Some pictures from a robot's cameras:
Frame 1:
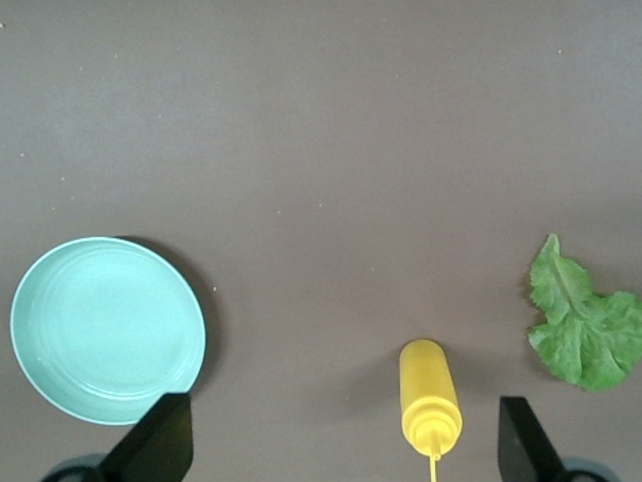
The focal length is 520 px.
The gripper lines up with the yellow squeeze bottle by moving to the right.
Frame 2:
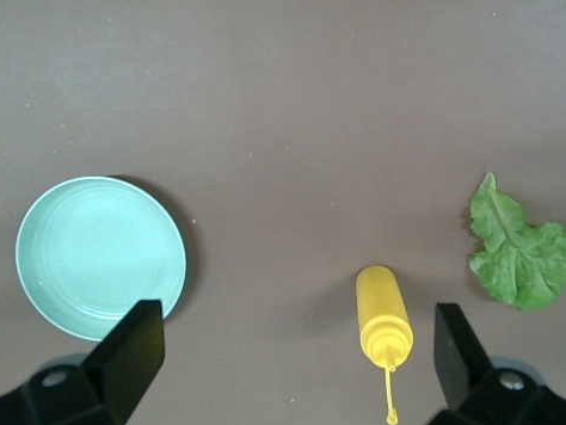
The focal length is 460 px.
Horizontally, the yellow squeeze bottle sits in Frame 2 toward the right.
